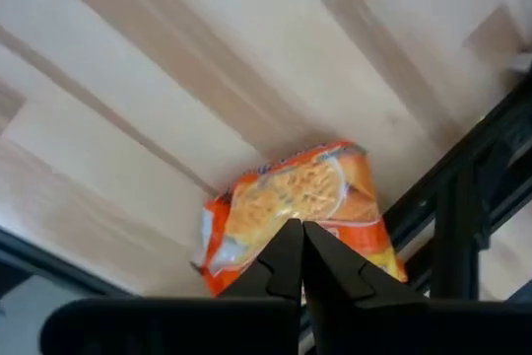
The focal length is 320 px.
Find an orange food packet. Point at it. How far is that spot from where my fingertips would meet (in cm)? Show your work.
Where the fingertips would meet: at (304, 235), depth ≈ 10.9 cm
Orange food packet: at (313, 186), depth ≈ 19.0 cm
Forward = object depth - fingertip depth = 19.0 - 10.9 = 8.1 cm
Right of the fingertips ≈ 1.3 cm
Down from the fingertips ≈ -1.5 cm
Straight-line distance = sqrt(forward^2 + right^2 + down^2) = sqrt(8.1^2 + 1.3^2 + (-1.5)^2) = 8.3 cm
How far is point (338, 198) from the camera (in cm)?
19.0
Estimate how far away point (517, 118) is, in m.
0.216
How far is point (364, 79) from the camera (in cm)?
20.5
